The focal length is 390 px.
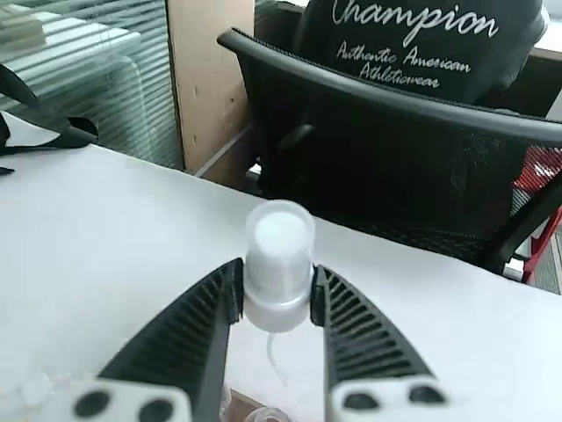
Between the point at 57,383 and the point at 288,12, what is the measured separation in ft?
5.591

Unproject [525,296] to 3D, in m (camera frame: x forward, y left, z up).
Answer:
(0.461, -0.274, -0.099)

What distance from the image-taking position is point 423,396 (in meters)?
0.076

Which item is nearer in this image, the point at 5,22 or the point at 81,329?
the point at 81,329

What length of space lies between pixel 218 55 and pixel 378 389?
1383 mm

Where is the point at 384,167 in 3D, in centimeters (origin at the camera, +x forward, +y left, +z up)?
(53.2, -12.8, 5.9)

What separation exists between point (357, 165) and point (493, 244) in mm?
256

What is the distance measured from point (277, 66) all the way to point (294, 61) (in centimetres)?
2.1

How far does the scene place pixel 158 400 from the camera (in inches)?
2.88

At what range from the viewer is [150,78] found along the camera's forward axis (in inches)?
42.98

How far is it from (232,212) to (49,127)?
0.383 metres

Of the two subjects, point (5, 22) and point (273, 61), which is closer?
point (273, 61)

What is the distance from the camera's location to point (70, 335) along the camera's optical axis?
0.378 meters

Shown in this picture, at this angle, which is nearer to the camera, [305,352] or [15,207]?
[305,352]

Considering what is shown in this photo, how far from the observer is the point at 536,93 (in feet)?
5.331

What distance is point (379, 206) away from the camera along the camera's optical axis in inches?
23.54

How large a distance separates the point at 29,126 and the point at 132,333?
46.9 centimetres

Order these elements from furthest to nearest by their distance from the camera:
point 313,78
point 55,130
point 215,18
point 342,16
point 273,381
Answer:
point 215,18 → point 342,16 → point 55,130 → point 313,78 → point 273,381

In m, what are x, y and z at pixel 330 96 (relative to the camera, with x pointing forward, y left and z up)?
(0.447, -0.047, 0.130)

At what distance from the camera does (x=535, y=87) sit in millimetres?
1611

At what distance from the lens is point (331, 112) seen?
0.482 metres

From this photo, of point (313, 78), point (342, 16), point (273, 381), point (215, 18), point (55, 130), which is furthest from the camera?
point (215, 18)

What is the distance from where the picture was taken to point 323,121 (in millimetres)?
511
